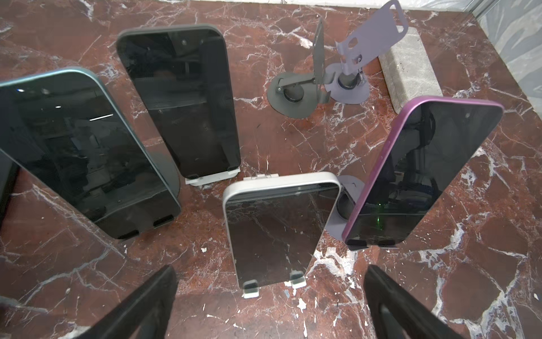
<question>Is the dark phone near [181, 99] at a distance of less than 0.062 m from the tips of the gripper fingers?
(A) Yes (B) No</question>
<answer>(B)</answer>
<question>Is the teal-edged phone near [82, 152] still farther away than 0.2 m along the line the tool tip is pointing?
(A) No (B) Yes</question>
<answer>(A)</answer>
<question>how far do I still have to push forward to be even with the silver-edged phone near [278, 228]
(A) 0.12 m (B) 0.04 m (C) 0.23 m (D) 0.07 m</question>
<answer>(B)</answer>
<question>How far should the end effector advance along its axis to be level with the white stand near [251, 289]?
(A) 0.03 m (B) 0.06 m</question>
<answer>(B)</answer>
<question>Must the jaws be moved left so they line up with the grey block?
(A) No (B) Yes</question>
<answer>(A)</answer>
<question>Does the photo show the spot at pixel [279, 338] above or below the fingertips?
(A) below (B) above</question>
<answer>(A)</answer>
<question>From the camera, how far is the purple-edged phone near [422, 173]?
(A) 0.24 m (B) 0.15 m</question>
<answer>(B)</answer>
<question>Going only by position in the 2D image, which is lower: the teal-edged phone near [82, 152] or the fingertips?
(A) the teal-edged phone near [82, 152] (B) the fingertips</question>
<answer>(B)</answer>
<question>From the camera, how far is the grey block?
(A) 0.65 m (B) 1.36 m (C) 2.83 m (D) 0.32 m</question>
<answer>(D)</answer>
